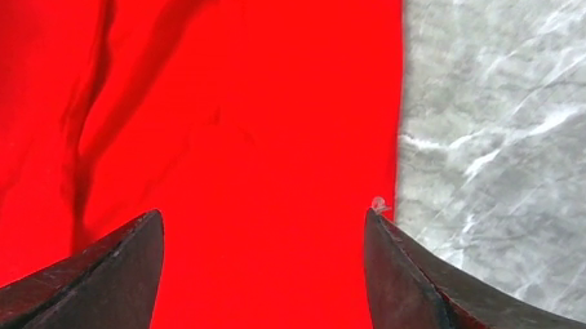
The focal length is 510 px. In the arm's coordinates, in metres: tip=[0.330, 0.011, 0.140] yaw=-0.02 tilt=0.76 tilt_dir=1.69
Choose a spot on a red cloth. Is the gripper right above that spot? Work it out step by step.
Red cloth: at (172, 29)
Going straight down, the gripper lands at: (302, 166)
Error right in the picture: about -0.070 m
Error up in the picture: about 0.074 m
Picture right, in the arm's axes = (cos(yaw), sin(yaw)) = (cos(-0.02), sin(-0.02)) = (1.000, -0.020)
Picture up, in the arm's axes = (-sin(yaw), cos(yaw)) = (0.020, 1.000)
Move = error right * picture right + error up * picture up = -0.070 * (1.000, -0.020) + 0.074 * (0.020, 1.000) = (-0.069, 0.075) m
Target = tip + move = (0.330, 0.011) + (-0.069, 0.075) = (0.261, 0.086) m
Distance to move = sqrt((-0.069)^2 + 0.075^2) = 0.102 m
Lined up (within 0.02 m)? 0.102 >= 0.02, so no
